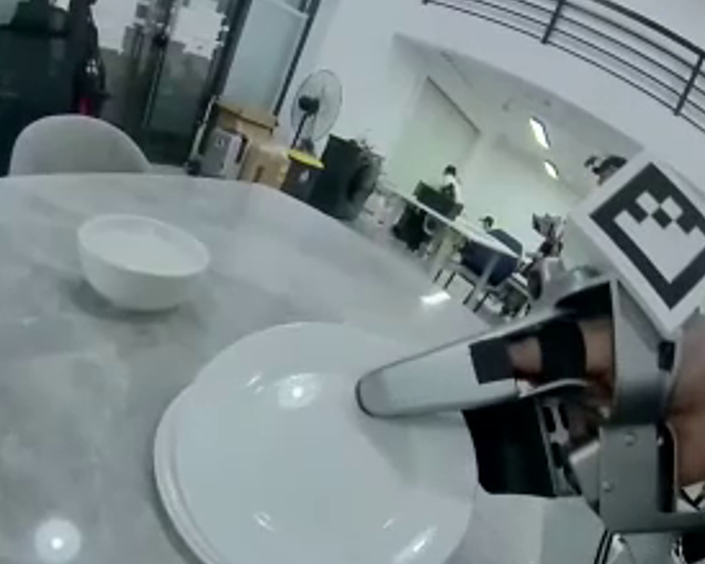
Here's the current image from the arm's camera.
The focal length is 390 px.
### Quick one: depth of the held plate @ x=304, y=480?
about 6.7 inches

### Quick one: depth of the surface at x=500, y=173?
about 217.4 inches

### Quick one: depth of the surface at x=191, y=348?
about 10.2 inches

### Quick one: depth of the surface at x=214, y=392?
about 7.3 inches

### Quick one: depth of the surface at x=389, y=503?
about 6.9 inches

